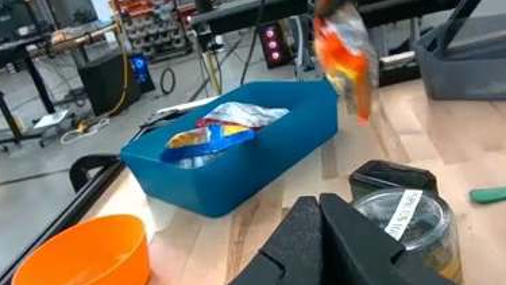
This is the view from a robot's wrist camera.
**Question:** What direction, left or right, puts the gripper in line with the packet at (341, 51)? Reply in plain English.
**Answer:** The packet at (341, 51) lies to the gripper's right.

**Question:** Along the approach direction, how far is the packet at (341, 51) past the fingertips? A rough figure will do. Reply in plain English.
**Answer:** The axial distance from the jaws to the packet at (341, 51) is 14 inches.

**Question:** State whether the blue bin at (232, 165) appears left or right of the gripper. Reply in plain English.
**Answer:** In the photo, the blue bin at (232, 165) is found to the left of the gripper.

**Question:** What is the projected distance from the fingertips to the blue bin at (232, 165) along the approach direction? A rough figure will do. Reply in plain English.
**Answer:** Counting only the direction the gripper points, the blue bin at (232, 165) is ahead of the jaw tips by 13 inches.

